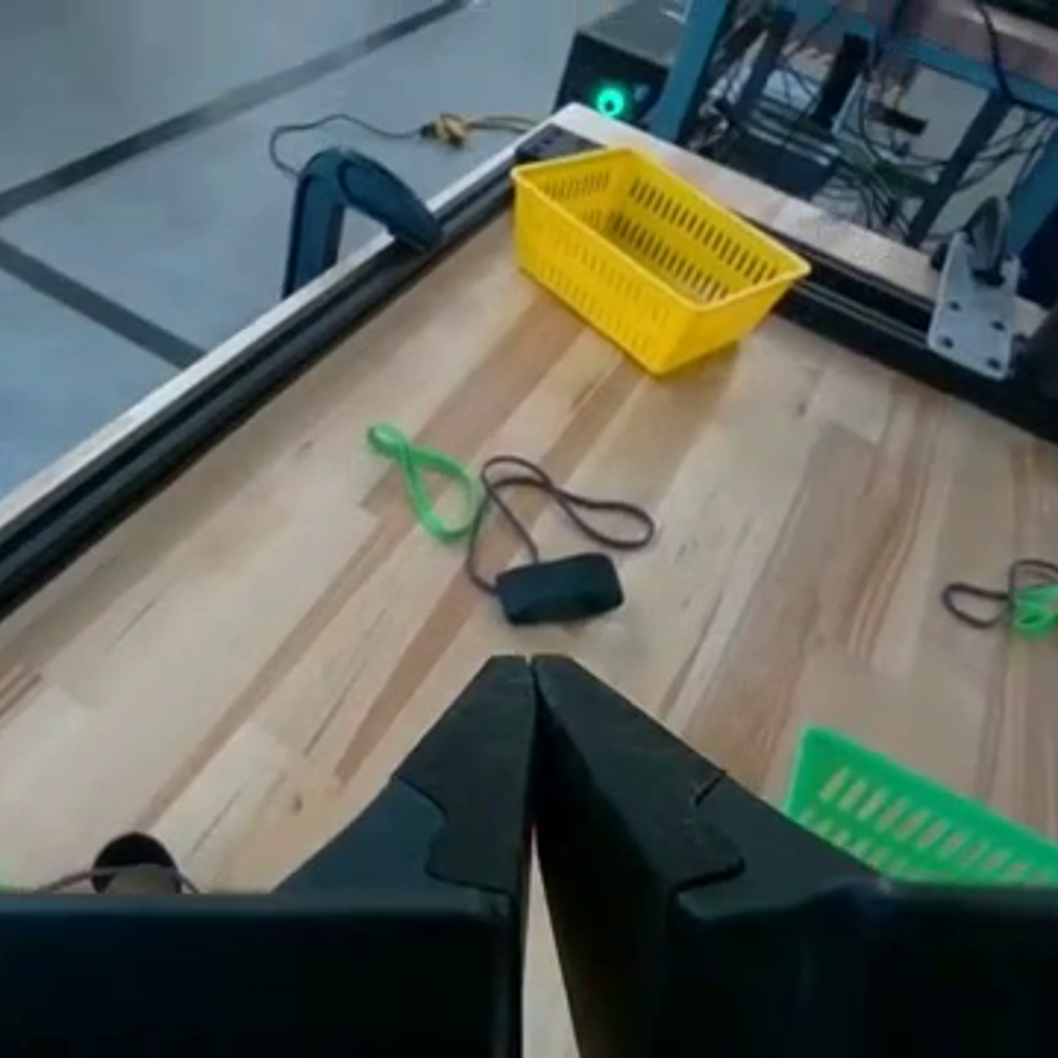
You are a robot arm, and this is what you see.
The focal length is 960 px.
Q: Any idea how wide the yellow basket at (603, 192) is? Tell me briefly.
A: Somewhere near 16.0 cm.
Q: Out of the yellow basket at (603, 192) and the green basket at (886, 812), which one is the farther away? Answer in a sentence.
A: I'd go with the yellow basket.
